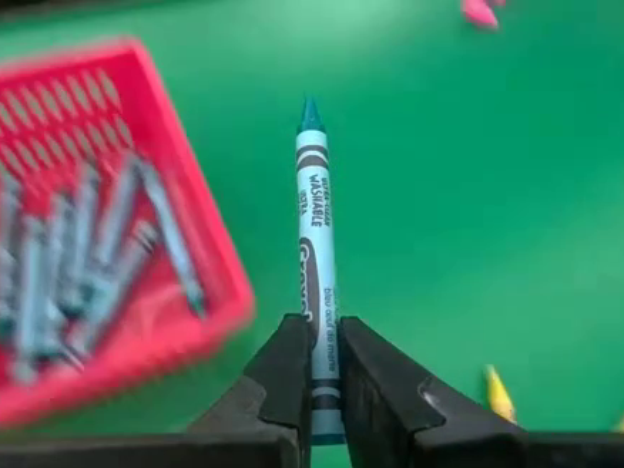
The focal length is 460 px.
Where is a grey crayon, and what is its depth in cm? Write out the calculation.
Position in the image: (86, 334)
Edges: (71, 361), (152, 227)
Span in the image = √((152 − 71)² + (361 − 227)²) = 157 px
Actual span ≈ 7.0 cm
Depth = focal length × actual span / span in the image = 460 × 7.0 / 157 = 20.5 cm
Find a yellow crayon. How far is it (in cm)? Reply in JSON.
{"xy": [497, 396], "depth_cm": 20.0}
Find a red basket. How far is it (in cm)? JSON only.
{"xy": [23, 118], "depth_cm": 21.6}
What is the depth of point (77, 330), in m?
0.20
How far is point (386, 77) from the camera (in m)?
0.30
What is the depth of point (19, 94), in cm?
20.5
